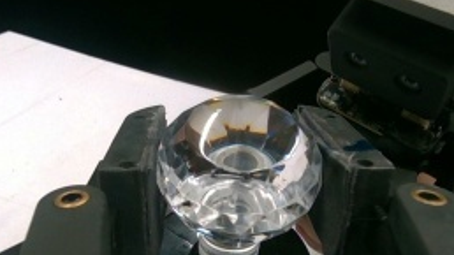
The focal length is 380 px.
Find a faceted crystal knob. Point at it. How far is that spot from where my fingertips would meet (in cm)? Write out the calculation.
Where the fingertips would meet: pixel (228, 147), depth ≈ 10.8 cm
Faceted crystal knob: pixel (238, 174), depth ≈ 8.3 cm
Forward = object depth − fingertip depth = 8.3 − 10.8 = -2.5 cm
Right of the fingertips ≈ 0.1 cm
Down from the fingertips ≈ 0.7 cm
Distance = √(forward² + right² + down²) = √((-2.5)² + 0.1² + 0.7²) = 2.6 cm
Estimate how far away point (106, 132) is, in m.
0.372
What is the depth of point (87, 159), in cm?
33.2
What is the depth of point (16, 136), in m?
0.342
